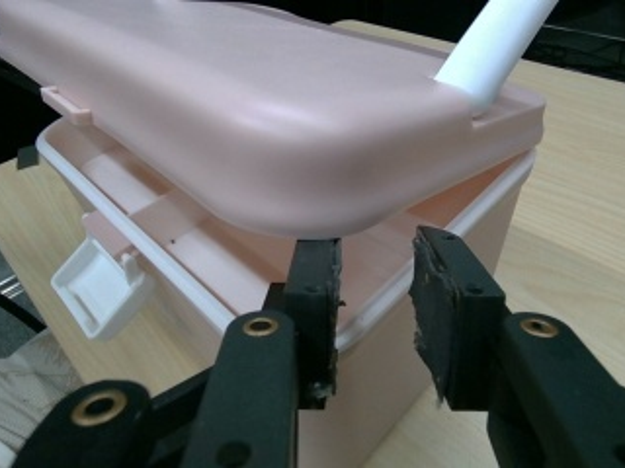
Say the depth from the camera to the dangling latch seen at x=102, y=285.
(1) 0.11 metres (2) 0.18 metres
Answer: 2
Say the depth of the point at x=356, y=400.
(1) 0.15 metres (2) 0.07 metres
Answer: 1
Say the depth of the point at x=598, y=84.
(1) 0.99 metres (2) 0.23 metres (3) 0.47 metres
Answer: 3
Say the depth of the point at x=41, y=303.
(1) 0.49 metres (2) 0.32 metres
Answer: 2
